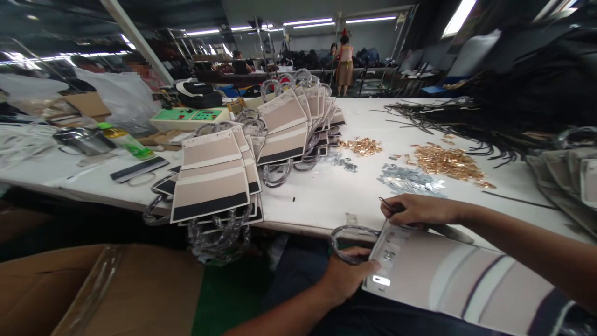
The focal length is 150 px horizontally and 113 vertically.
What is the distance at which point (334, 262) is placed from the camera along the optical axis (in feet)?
0.970

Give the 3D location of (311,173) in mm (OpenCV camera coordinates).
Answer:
(24, 25, 551)

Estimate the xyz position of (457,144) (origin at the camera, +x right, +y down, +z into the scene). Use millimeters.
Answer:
(709, -150, 685)

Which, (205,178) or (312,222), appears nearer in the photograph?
(312,222)

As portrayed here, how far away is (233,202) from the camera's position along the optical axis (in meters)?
0.439

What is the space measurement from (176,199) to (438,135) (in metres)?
1.157

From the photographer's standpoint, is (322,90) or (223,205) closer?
(223,205)

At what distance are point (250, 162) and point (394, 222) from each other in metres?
0.441

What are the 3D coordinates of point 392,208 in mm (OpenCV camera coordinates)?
(187, 114, 314)

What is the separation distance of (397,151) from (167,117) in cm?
121.2

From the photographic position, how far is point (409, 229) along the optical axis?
28.8 cm

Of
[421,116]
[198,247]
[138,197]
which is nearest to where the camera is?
[198,247]

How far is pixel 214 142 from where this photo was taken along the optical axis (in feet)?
1.704

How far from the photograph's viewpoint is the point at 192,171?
456 millimetres

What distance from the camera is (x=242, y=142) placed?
0.527m

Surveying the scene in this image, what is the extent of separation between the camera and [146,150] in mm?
725

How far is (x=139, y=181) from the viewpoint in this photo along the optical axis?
1.865 ft

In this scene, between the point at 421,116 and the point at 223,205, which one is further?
the point at 421,116

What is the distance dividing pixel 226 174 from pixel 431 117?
124.8cm

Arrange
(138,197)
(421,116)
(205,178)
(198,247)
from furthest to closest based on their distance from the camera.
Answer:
(421,116) → (138,197) → (205,178) → (198,247)

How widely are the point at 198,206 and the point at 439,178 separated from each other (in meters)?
0.781

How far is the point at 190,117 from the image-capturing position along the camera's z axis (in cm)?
78.0

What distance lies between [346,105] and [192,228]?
1466 mm
